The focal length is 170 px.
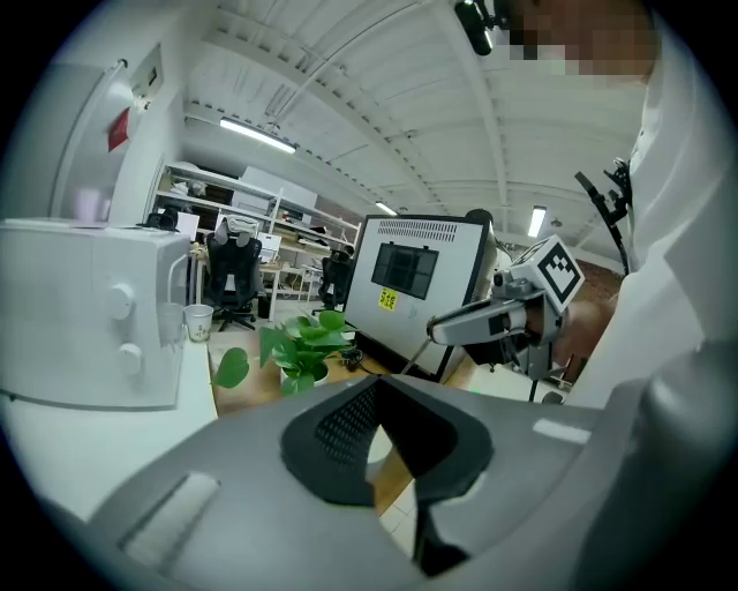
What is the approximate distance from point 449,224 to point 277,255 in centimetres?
240.8

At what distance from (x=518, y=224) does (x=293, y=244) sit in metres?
4.780

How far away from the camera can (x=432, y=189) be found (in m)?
3.146

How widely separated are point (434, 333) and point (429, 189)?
3.867m

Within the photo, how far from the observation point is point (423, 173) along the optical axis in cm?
270.3

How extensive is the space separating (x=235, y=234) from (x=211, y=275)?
0.491 m

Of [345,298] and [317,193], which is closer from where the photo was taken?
[345,298]

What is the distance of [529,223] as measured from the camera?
112.61 inches

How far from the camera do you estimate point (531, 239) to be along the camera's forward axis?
3110 millimetres

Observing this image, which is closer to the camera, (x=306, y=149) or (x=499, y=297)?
(x=499, y=297)

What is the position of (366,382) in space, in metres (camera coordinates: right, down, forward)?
(-0.004, 0.054, 0.099)

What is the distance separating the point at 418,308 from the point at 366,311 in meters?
0.191

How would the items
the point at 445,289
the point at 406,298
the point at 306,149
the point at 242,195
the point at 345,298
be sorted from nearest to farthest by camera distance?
the point at 445,289 → the point at 406,298 → the point at 345,298 → the point at 306,149 → the point at 242,195

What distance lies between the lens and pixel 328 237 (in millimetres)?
3452

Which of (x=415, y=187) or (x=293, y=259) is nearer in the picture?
(x=415, y=187)

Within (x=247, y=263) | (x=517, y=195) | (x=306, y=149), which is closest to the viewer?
(x=247, y=263)

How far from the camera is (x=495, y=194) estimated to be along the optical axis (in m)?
2.498

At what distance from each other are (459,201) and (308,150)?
3180mm

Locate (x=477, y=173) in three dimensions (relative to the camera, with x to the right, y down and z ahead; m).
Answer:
(1.644, -1.897, 2.174)

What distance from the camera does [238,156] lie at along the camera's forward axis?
2.325 m

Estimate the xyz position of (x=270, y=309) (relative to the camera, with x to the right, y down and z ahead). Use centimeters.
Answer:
(-134.0, 20.3, 208.3)

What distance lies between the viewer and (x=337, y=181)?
3349 mm

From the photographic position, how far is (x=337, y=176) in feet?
10.684
